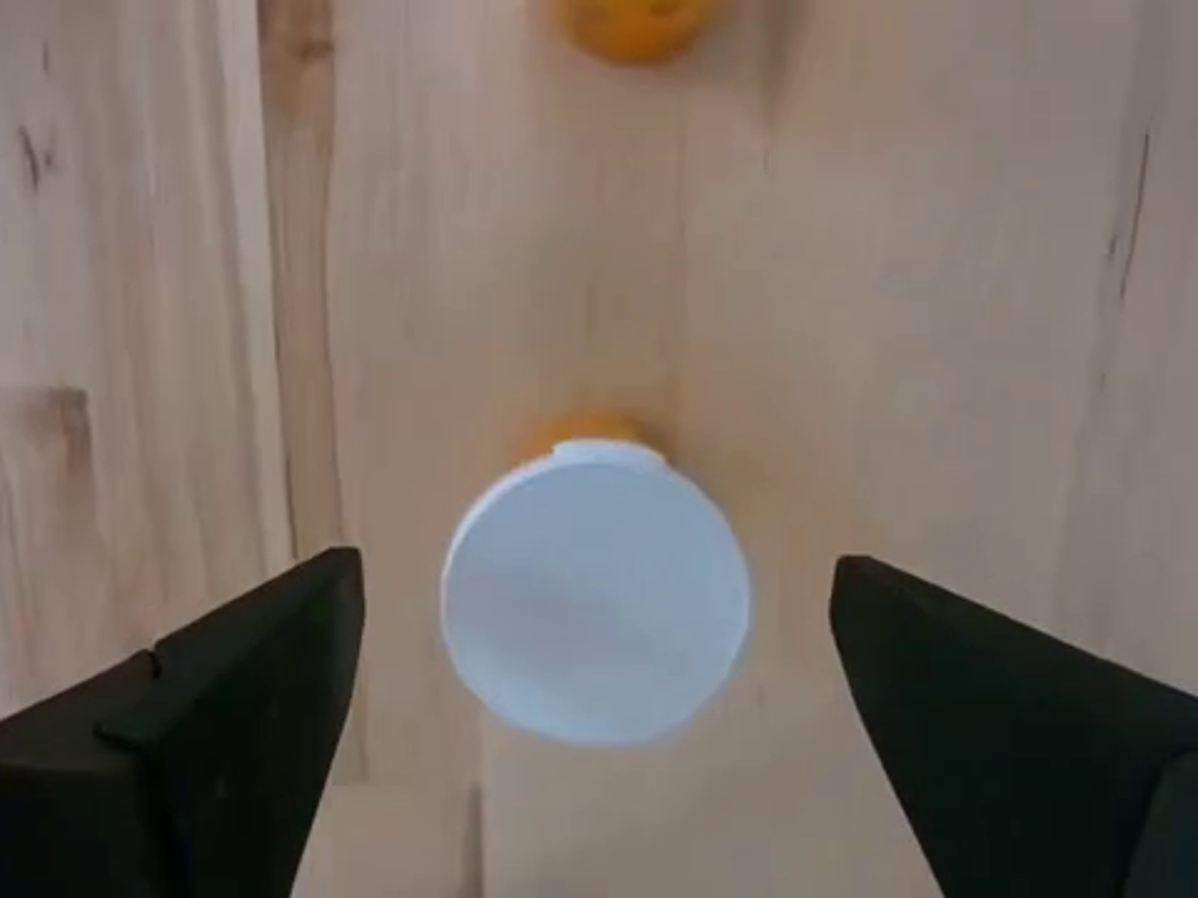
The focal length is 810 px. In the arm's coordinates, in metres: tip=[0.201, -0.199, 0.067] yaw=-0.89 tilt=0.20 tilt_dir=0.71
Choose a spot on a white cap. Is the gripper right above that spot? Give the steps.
White cap: pixel (595, 572)
Going straight down, the gripper lands at: (606, 577)
Error right in the image ≈ -0.001 m
Error up in the image ≈ 0.001 m
Image right, in the arm's axes = (cos(yaw), sin(yaw)) = (cos(-0.89), sin(-0.89)) = (0.629, -0.777)
Image up, in the arm's axes = (-sin(yaw), cos(yaw)) = (0.777, 0.629)
Move = error right * image right + error up * image up = -0.001 * (0.629, -0.777) + 0.001 * (0.777, 0.629) = (0.000, 0.001) m
Target = tip + move = (0.201, -0.199) + (0.000, 0.001) = (0.201, -0.198) m
Length of the move = sqrt(0.000^2 + 0.001^2) = 0.001 m
Lined up (within 0.02 m)? 0.001 < 0.02, so yes
